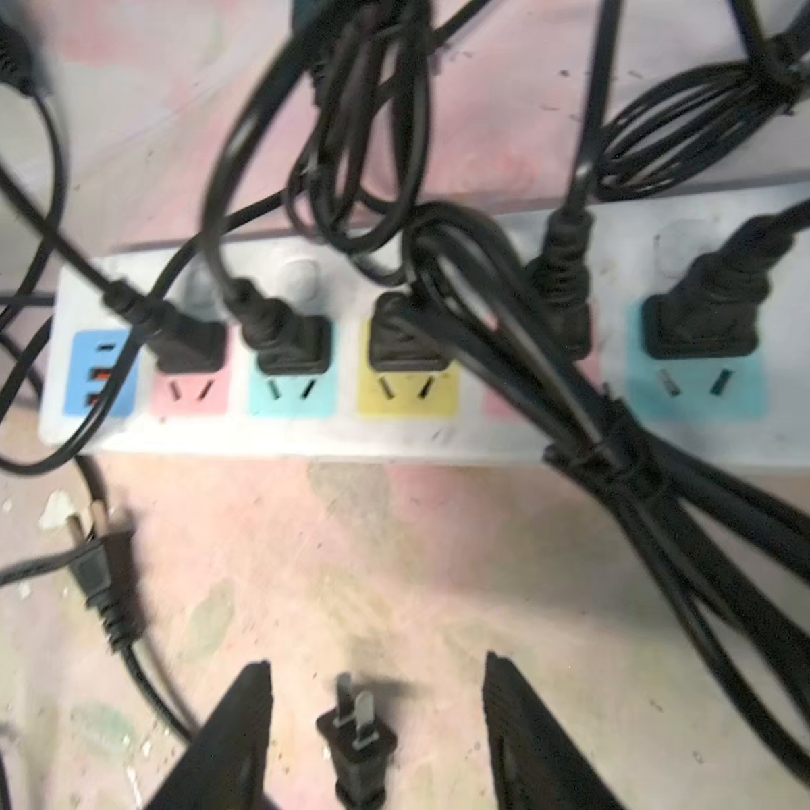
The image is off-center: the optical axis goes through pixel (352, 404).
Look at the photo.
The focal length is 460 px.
### In the camera frame (x right, y down, z forward), what are the coordinates of the black two-prong plug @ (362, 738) if the origin is placed at the point where the gripper's fingertips meet? Use inches.
[0.0, 2.0, 2.3]

